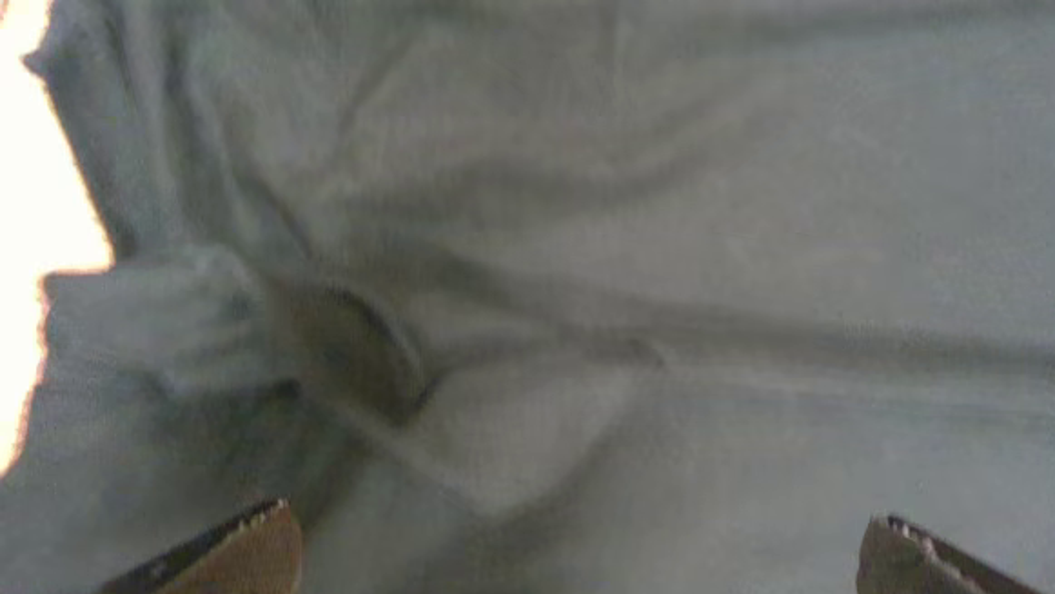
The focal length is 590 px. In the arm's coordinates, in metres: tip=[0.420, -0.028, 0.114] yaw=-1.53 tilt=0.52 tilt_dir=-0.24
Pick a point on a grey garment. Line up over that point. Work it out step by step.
Grey garment: at (611, 287)
Going straight down, the gripper lands at: (526, 433)
Error right in the picture ≈ 0.030 m
Error up in the picture ≈ 0.054 m
Picture right, in the arm's axes = (cos(yaw), sin(yaw)) = (cos(-1.53), sin(-1.53)) = (0.041, -0.999)
Picture up, in the arm's axes = (-sin(yaw), cos(yaw)) = (0.999, 0.041)
Move = error right × picture right + error up × picture up = 0.030 × (0.041, -0.999) + 0.054 × (0.999, 0.041) = (0.055, -0.028) m
New position = tip + move = (0.420, -0.028) + (0.055, -0.028) = (0.475, -0.056) m
Distance to move = √(0.055² + (-0.028)²) = 0.062 m
Lined up before the move (within 0.02 m)? 0.062 ≥ 0.02, so no
